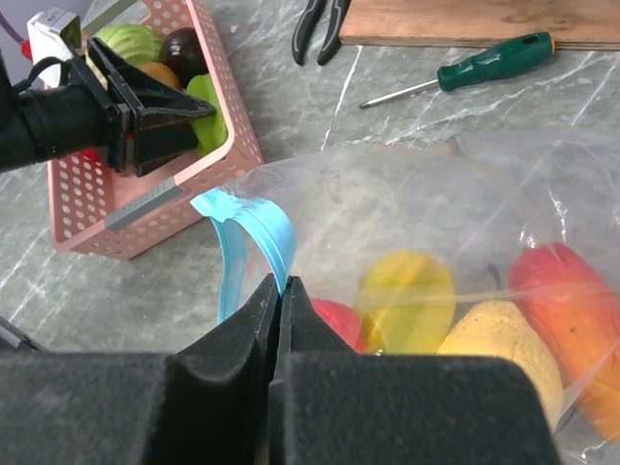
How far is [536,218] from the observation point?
1.017ft

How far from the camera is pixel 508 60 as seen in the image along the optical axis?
335mm

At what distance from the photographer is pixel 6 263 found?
0.55 meters

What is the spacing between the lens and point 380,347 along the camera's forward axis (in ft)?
0.79

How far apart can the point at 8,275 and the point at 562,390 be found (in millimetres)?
615

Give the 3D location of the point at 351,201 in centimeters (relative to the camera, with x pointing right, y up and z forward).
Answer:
(3.6, 2.8, 37.4)

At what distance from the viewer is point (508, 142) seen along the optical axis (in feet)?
1.10

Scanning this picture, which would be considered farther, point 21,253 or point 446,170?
point 21,253

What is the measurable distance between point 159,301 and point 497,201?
1.071 ft

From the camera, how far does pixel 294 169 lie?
406 millimetres

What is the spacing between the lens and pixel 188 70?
0.45m

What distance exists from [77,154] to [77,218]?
8.7 cm

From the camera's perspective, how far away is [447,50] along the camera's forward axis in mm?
383

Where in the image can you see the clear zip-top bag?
(481, 203)

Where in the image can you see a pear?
[501, 349]

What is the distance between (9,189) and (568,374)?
70.3cm

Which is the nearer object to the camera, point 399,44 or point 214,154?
point 214,154

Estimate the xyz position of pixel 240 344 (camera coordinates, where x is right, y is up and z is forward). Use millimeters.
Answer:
(-14, -22, 83)

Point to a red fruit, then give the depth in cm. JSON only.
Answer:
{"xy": [583, 329], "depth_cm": 23.3}
